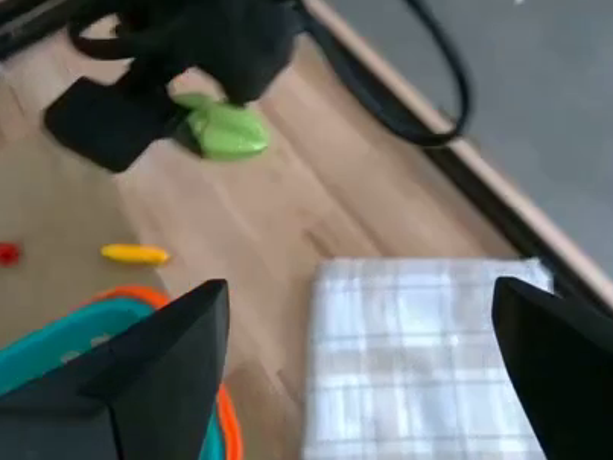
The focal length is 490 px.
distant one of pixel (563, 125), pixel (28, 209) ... pixel (563, 125)
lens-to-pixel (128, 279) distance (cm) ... 47
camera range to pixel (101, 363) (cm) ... 7
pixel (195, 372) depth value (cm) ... 9
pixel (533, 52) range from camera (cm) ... 164
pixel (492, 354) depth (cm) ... 38
